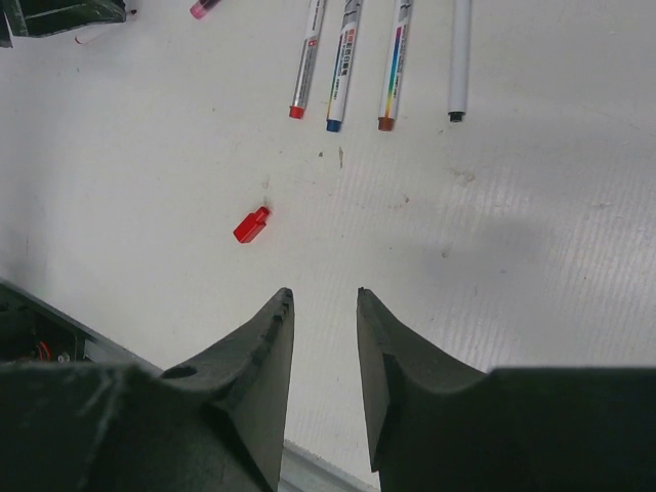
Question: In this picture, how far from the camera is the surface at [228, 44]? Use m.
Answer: approximately 0.318 meters

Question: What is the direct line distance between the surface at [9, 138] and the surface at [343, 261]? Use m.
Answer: approximately 0.469 meters

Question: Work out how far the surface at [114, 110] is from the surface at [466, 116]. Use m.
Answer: approximately 0.335 meters

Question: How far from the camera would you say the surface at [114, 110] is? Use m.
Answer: approximately 0.389 meters

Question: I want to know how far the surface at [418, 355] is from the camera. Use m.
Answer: approximately 0.084 meters

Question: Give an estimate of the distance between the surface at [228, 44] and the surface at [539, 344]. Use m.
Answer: approximately 0.314 meters

